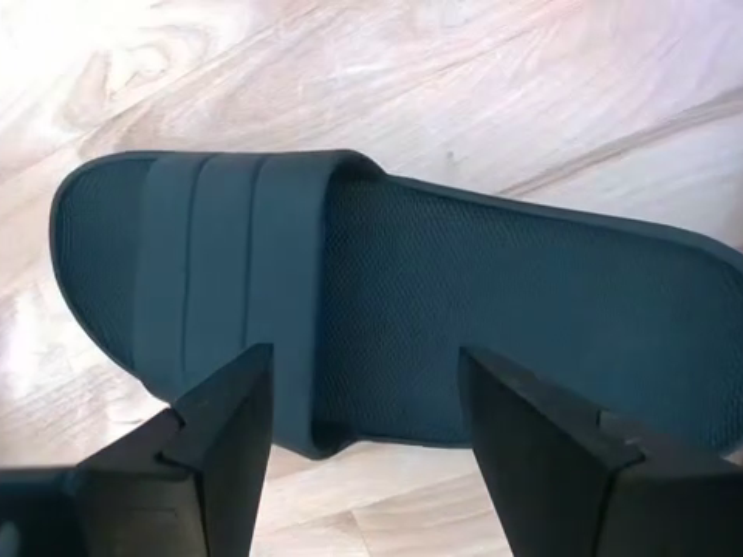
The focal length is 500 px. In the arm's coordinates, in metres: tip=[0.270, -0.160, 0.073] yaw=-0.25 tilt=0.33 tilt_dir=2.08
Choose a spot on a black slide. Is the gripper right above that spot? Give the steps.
Black slide: pixel (417, 302)
Spot straight below the gripper: (402, 315)
Error right in the picture: about 0.005 m
Error up in the picture: about 0.004 m
Picture right, in the arm's axes = (cos(yaw), sin(yaw)) = (cos(-0.25), sin(-0.25)) = (0.969, -0.247)
Picture up, in the arm's axes = (-sin(yaw), cos(yaw)) = (0.247, 0.969)
Move = error right * picture right + error up * picture up = 0.005 * (0.969, -0.247) + 0.004 * (0.247, 0.969) = (0.006, 0.003) m
New position = tip + move = (0.270, -0.160) + (0.006, 0.003) = (0.276, -0.157) m
Distance to move = sqrt(0.006^2 + 0.003^2) = 0.007 m
Lined up (within 0.02 m)? 0.007 < 0.02, so yes
